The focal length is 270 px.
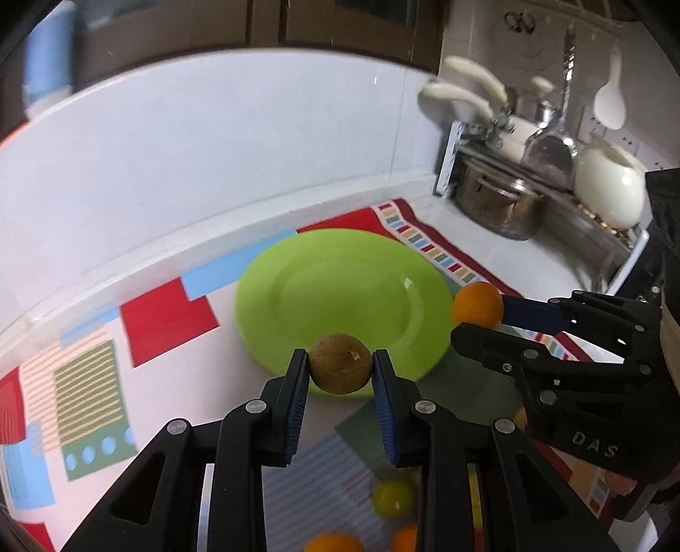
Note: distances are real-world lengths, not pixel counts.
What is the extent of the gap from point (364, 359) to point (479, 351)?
59 millimetres

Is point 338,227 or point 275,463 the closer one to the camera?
point 275,463

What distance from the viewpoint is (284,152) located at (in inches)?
11.52

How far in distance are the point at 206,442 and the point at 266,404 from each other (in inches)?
0.92

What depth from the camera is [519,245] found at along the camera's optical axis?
410mm

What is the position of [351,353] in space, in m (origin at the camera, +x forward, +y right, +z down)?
(0.105, 0.005, 0.031)

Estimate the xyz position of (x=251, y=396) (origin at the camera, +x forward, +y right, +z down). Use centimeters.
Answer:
(19.3, -7.2, 9.7)

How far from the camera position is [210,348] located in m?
0.223

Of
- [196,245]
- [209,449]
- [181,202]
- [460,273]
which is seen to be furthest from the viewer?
[460,273]

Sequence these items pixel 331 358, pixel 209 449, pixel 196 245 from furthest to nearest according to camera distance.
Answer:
pixel 196 245, pixel 331 358, pixel 209 449

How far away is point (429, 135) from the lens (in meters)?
0.429

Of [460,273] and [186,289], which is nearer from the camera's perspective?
[186,289]

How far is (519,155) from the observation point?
34.5 centimetres

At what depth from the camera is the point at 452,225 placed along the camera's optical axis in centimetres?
42.9

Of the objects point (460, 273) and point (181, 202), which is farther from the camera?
point (460, 273)

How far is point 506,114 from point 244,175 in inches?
17.36

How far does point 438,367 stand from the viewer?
0.737 ft

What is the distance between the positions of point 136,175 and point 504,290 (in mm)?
456

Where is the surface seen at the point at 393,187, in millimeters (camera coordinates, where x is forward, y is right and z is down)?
(430, 91, -151)

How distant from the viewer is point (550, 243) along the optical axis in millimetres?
445

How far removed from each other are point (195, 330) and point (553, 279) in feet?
1.701

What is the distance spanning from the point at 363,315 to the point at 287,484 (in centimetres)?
17.1

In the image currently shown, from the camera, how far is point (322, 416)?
187mm
